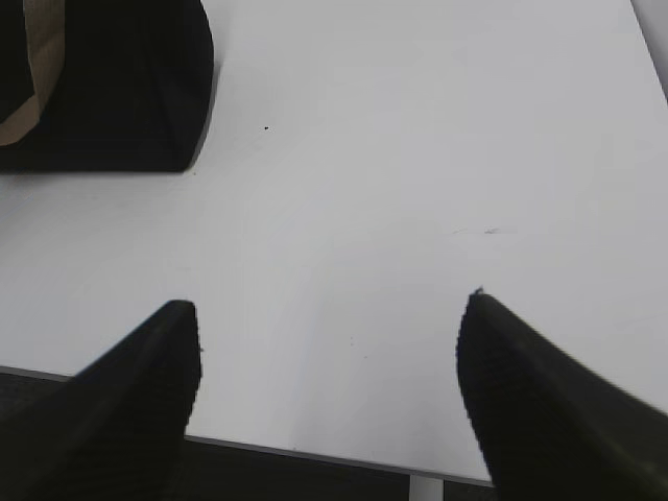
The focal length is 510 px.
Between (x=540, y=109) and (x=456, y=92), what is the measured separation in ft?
0.256

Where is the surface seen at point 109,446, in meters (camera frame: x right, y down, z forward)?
(-0.033, 0.031, 0.075)

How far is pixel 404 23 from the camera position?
0.545 meters

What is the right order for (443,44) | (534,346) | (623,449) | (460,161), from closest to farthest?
(623,449)
(534,346)
(460,161)
(443,44)

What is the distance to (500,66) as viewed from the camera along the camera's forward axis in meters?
0.511

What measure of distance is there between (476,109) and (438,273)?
0.594ft

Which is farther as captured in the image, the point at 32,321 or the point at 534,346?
the point at 32,321

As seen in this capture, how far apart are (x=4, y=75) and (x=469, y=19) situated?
436mm

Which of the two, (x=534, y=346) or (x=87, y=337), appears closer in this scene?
(x=534, y=346)

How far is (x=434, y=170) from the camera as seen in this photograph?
1.438 ft

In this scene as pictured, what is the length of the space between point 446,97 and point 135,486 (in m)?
0.456

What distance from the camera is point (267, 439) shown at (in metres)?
0.320

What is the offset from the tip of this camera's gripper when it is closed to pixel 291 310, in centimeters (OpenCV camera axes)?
(-3.1, 3.1, 24.6)

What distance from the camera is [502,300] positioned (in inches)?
14.72

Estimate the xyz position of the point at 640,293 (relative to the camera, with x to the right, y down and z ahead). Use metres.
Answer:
(0.223, 0.046, 0.378)

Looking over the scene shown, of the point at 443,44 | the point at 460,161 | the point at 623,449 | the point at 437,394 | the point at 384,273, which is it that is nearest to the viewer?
the point at 623,449

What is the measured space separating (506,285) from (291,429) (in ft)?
0.606

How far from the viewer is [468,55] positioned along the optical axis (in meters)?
0.519

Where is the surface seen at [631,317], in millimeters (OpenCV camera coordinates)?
(211, 62, 368)

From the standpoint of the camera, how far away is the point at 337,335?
1.173 feet

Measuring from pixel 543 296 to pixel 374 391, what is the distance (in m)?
0.144

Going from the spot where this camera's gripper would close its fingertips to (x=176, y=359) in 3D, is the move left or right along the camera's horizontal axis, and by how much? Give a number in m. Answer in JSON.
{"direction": "left", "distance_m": 0.031}

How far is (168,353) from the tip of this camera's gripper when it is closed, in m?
0.038

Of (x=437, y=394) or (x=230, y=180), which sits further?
(x=230, y=180)

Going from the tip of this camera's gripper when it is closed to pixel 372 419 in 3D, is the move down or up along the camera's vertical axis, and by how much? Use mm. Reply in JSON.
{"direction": "down", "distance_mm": 94}

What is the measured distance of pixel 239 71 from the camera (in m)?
0.500

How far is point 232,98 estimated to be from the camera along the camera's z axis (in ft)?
1.574
